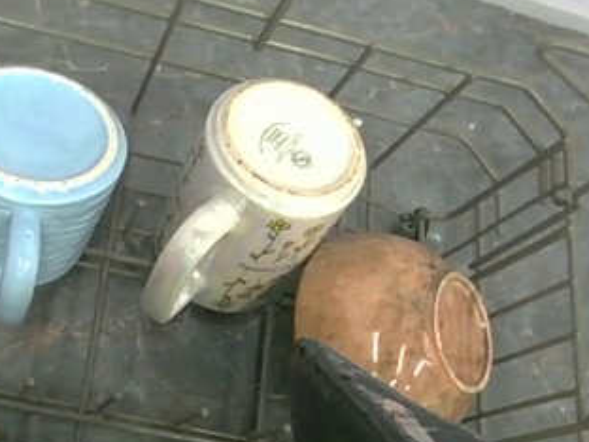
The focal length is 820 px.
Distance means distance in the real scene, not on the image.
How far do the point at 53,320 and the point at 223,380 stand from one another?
11.7 cm

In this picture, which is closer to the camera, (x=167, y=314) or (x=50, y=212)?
(x=50, y=212)

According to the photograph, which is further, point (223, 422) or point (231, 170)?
point (223, 422)

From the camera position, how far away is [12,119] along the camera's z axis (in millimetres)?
412

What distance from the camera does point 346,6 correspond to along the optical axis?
68.3 cm

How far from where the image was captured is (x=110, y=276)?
20.57 inches

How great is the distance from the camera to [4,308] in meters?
0.38

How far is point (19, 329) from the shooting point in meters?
0.49

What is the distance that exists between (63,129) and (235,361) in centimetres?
20.0

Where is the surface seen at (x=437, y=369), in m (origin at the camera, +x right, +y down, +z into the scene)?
(0.069, 0.076, 0.437)

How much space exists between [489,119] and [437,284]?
280 millimetres

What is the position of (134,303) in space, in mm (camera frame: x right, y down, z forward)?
(-104, 53, 523)

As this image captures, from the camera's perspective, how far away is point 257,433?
1.707 ft

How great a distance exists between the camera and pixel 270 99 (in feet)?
1.43

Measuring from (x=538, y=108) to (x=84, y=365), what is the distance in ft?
1.38

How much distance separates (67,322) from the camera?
1.641 ft

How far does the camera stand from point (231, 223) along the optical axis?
1.353 feet

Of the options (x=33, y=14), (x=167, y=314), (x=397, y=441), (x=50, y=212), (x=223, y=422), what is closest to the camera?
(x=397, y=441)

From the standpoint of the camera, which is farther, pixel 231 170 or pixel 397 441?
pixel 231 170

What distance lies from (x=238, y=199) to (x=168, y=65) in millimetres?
211

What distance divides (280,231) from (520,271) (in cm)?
29.1

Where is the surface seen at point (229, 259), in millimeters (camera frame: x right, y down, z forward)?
(-37, 21, 446)

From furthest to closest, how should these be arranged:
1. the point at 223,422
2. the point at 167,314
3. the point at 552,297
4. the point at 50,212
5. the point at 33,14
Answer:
1. the point at 552,297
2. the point at 33,14
3. the point at 223,422
4. the point at 167,314
5. the point at 50,212
